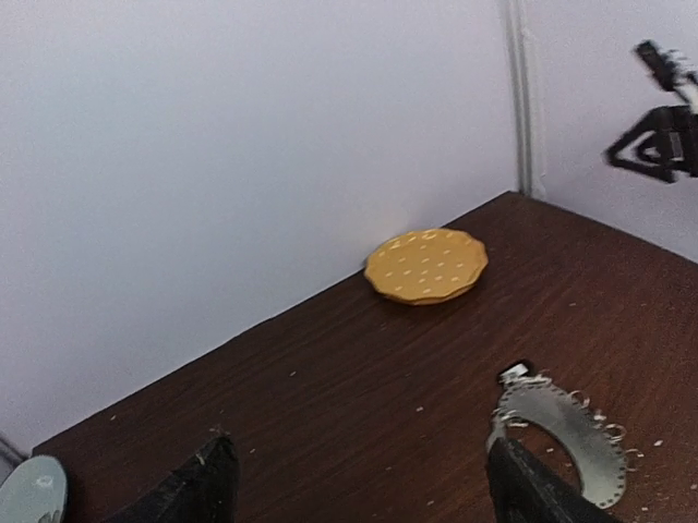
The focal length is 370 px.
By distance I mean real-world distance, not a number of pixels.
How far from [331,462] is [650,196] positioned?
0.694m

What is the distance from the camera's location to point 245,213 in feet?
1.653

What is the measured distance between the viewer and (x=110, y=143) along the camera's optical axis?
1.218 ft

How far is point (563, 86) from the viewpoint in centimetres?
58.9

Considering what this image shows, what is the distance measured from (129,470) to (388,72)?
70.0cm

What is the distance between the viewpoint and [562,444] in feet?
1.002

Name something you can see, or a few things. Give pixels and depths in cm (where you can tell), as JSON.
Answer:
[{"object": "tagged key", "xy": [515, 375], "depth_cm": 39.3}, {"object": "keyring", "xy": [566, 421]}]

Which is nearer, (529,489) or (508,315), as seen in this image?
(529,489)

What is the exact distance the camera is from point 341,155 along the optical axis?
1.797ft

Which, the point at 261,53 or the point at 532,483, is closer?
the point at 532,483

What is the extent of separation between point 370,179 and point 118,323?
0.455 metres

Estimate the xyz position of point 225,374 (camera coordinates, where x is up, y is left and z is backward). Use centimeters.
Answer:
(-15.0, 19.7, -49.8)

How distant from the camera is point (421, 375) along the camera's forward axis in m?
0.429

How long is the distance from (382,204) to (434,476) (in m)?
0.441

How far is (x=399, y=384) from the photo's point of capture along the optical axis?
425 millimetres

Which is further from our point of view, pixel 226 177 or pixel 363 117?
pixel 363 117

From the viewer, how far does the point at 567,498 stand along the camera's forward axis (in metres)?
0.057

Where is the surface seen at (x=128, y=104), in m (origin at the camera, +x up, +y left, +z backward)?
(0.211, 0.291, -0.364)
